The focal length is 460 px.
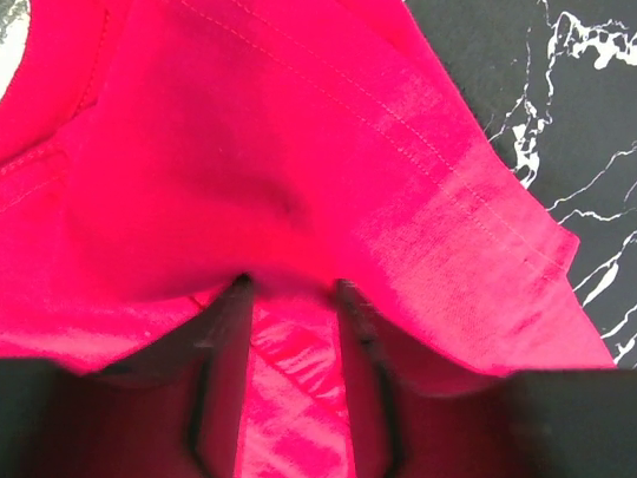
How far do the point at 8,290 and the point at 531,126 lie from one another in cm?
20.0

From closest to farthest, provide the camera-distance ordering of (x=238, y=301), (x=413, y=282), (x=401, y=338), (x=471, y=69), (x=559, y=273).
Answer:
(x=401, y=338) < (x=238, y=301) < (x=471, y=69) < (x=413, y=282) < (x=559, y=273)

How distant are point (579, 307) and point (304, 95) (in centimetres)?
19.3

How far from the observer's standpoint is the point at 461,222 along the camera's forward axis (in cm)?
18.3

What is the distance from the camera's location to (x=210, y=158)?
0.141m

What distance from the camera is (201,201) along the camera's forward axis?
14.4 cm

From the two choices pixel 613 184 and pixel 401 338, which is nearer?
pixel 401 338

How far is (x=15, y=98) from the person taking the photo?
4.75 inches

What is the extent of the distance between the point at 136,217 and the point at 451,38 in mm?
122

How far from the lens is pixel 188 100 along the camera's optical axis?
0.132m

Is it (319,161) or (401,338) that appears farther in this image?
(319,161)

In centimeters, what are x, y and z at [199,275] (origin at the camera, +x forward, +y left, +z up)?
(15.1, 3.9, -1.2)

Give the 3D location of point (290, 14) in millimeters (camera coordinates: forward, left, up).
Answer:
(132, 8, 66)

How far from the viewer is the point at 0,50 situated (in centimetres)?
11.5

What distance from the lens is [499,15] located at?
16.3cm

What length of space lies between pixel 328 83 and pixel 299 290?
7.3cm

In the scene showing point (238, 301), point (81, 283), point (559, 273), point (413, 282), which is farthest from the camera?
point (559, 273)

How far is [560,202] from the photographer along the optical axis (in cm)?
21.4

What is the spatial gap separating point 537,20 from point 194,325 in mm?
161

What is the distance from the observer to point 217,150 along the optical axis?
0.141 metres

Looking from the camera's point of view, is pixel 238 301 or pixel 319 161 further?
pixel 319 161

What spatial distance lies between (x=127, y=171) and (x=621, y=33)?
0.195 m

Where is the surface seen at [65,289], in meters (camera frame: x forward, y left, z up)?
(0.143, 0.081, -0.016)
